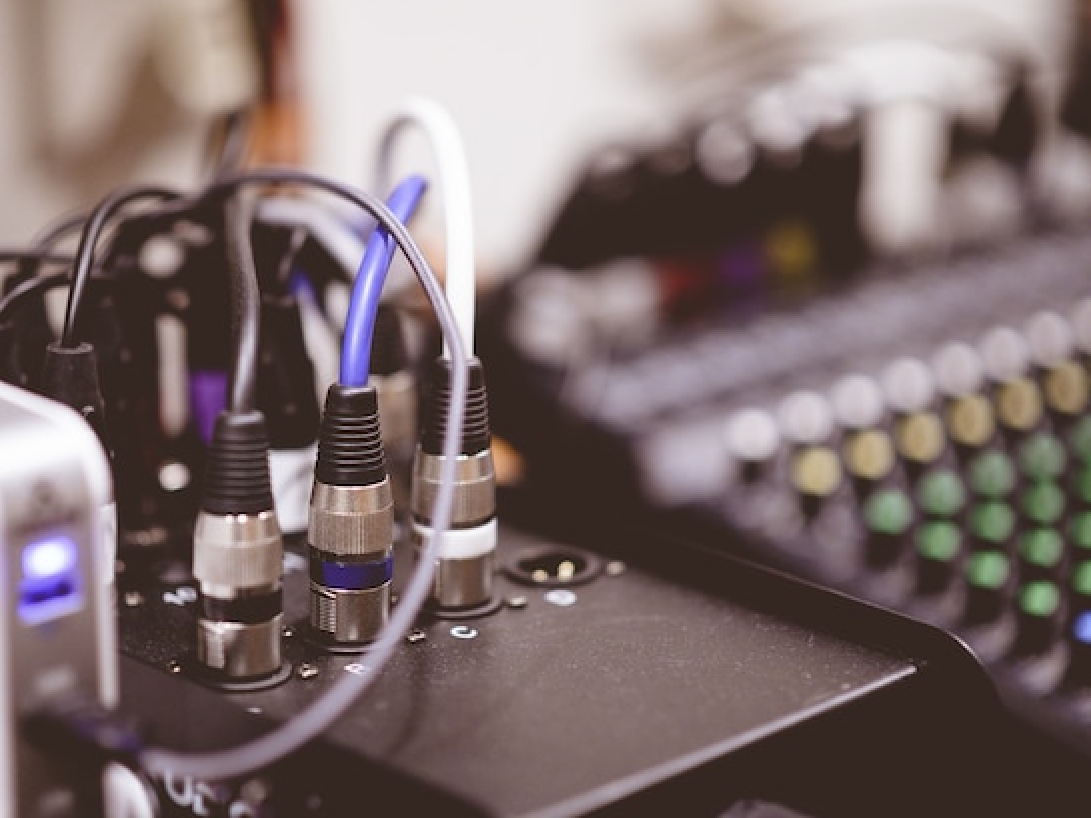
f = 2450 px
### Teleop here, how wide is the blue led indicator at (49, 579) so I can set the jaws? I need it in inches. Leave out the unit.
0.5

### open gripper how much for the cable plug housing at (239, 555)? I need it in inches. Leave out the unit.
0.7

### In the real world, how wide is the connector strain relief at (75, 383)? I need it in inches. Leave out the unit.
0.5

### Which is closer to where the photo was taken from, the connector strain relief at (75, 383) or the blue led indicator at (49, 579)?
blue led indicator

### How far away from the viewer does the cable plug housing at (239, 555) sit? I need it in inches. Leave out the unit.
20.2

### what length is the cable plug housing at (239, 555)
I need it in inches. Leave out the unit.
2.2

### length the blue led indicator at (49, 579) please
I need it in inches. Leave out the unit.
0.7

